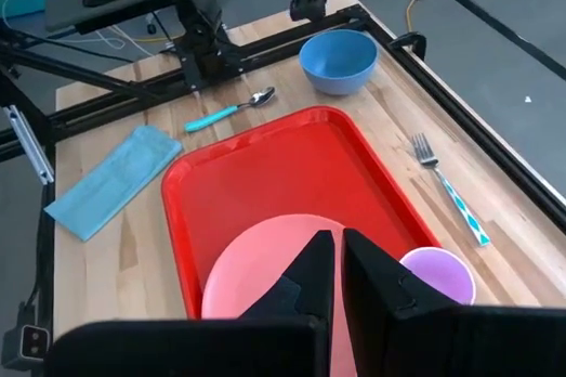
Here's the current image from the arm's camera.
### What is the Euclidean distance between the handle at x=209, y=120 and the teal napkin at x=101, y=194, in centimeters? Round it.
Roughly 24cm in a straight line.

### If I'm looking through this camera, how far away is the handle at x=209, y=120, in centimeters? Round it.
Close to 69cm.

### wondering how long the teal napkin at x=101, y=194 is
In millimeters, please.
Around 234mm, longest side.

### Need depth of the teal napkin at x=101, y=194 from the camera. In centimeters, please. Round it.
Depth: 62cm.

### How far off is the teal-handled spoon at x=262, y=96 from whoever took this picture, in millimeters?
Close to 705mm.

